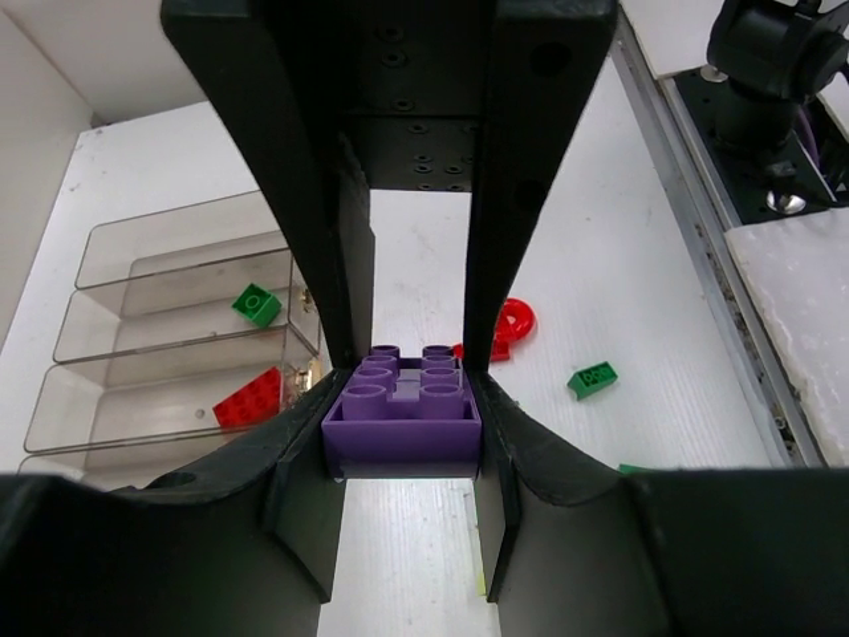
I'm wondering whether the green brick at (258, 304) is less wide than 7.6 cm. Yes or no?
yes

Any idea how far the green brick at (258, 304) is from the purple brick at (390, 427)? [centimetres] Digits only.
41.0

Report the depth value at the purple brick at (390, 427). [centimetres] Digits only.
10.3

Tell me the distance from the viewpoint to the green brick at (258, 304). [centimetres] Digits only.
48.2

